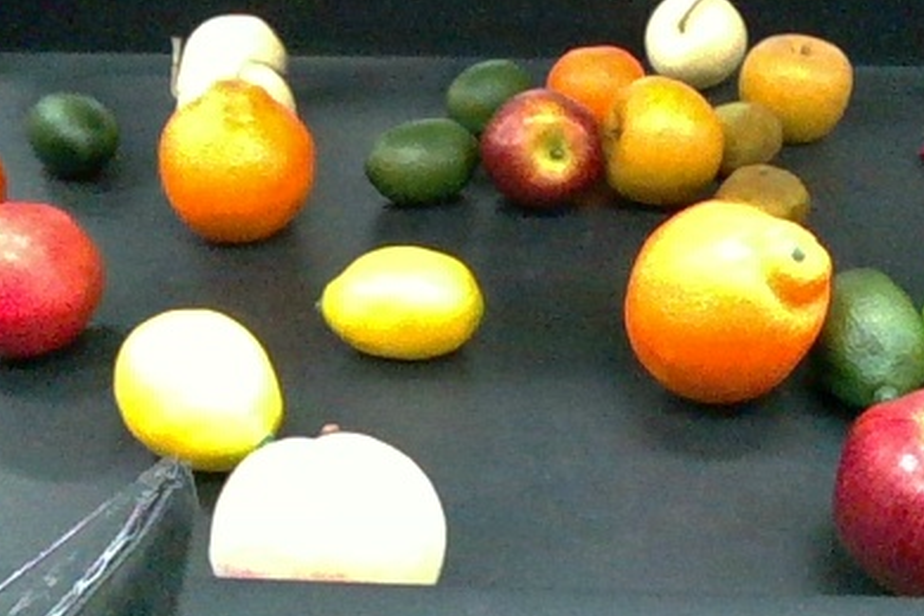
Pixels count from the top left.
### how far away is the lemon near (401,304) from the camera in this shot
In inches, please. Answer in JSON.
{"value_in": 19.1}

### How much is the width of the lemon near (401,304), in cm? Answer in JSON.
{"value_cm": 5.9}

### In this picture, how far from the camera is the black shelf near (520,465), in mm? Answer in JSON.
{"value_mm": 434}

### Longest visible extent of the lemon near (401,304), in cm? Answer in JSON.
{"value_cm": 8.9}

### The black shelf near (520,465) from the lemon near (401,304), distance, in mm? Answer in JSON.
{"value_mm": 107}

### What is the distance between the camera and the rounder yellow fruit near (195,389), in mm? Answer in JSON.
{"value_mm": 416}

